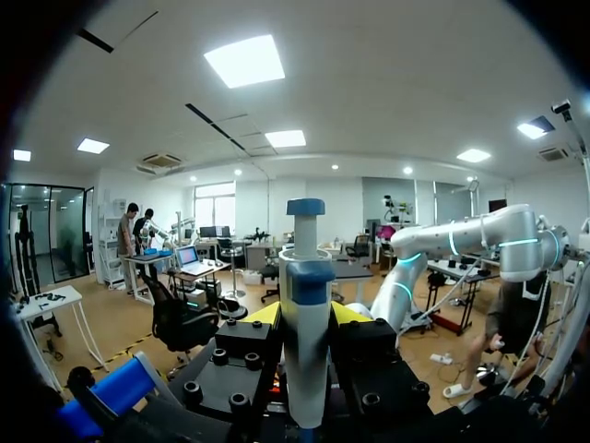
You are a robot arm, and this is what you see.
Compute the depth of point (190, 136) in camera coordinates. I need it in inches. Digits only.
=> 94.8
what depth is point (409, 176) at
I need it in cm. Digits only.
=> 481.6
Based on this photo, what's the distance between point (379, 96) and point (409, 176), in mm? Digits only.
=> 3807
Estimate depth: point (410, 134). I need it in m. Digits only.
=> 2.500
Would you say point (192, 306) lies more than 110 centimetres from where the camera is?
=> Yep.
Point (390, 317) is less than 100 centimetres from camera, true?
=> Yep.
